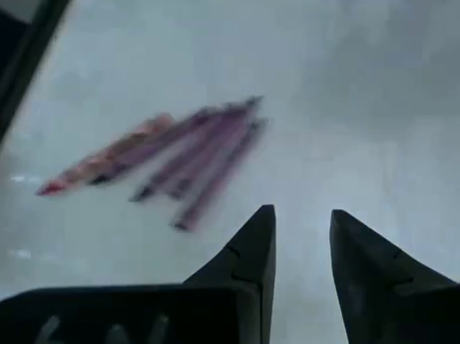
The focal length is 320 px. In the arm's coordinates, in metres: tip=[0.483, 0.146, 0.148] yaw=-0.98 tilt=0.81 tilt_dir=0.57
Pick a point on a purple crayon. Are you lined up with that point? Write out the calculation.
Purple crayon: pixel (192, 213)
Going straight down, the gripper lands at: (282, 277)
Offset right in the image: about -0.068 m
Offset up in the image: about 0.044 m
Image right, in the arm's axes = (cos(yaw), sin(yaw)) = (cos(-0.98), sin(-0.98)) = (0.557, -0.830)
Image up, in the arm's axes = (-sin(yaw), cos(yaw)) = (0.830, 0.557)
Move = offset right * image right + offset up * image up = -0.068 * (0.557, -0.830) + 0.044 * (0.830, 0.557) = (-0.001, 0.081) m
Target = tip + move = (0.483, 0.146) + (-0.001, 0.081) = (0.482, 0.227) m
Length of the move = sqrt((-0.001)^2 + 0.081^2) = 0.081 m
Lined up (within 0.02 m)? 0.081 >= 0.02, so no
